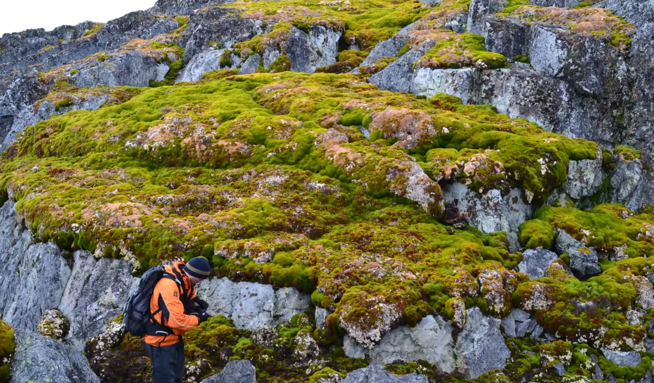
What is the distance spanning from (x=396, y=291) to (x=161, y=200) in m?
11.2

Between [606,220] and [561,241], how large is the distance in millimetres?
2932

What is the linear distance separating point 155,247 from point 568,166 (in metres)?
19.2

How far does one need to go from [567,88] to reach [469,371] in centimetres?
2120

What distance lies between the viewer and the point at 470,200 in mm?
20922

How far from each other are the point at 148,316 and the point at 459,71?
2570cm

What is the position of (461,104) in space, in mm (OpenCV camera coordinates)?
(8151, -5261, 29219)

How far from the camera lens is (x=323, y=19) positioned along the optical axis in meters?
47.1

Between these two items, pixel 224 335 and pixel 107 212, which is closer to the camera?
pixel 224 335

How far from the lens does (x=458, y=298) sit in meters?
15.4

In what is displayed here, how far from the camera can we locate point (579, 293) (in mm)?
16469

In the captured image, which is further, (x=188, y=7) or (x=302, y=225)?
(x=188, y=7)

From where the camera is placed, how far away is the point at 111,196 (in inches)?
832

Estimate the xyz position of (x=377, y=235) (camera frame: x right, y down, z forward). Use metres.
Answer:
(1.94, 1.71, 18.70)

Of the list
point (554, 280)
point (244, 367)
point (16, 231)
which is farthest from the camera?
point (16, 231)

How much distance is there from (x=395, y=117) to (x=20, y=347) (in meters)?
19.8

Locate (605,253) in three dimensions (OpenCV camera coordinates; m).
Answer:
(11.40, 2.53, 19.75)

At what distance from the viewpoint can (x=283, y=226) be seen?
19.2 meters

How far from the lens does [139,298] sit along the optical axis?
10664 mm

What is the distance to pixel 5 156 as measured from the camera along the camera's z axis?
3114 cm

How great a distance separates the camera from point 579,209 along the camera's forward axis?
23.4 metres

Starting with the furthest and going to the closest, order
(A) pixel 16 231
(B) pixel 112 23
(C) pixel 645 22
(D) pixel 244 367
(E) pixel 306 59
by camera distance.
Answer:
1. (B) pixel 112 23
2. (E) pixel 306 59
3. (C) pixel 645 22
4. (A) pixel 16 231
5. (D) pixel 244 367

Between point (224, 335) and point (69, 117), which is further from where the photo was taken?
point (69, 117)
